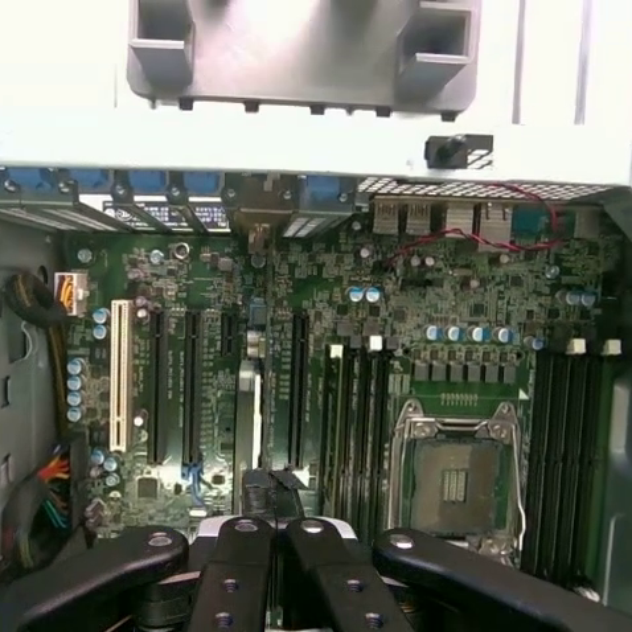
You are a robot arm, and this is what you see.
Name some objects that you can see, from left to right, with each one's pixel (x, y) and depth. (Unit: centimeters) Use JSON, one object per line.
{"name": "black memory slot", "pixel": [156, 440], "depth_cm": 30.5}
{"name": "black memory slot", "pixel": [193, 319], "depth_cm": 30.1}
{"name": "black memory slot", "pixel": [300, 323], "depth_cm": 29.8}
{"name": "black memory slot", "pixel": [332, 366], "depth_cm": 30.2}
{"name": "black memory slot", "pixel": [344, 425], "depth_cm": 30.5}
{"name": "black memory slot", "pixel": [361, 429], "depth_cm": 30.5}
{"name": "black memory slot", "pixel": [381, 401], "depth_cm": 30.4}
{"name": "green computer motherboard", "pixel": [394, 377], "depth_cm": 30.4}
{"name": "blue capacitor", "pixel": [479, 335], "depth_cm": 29.7}
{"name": "black memory slot", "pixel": [530, 559], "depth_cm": 30.8}
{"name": "black memory slot", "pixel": [574, 425], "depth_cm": 30.4}

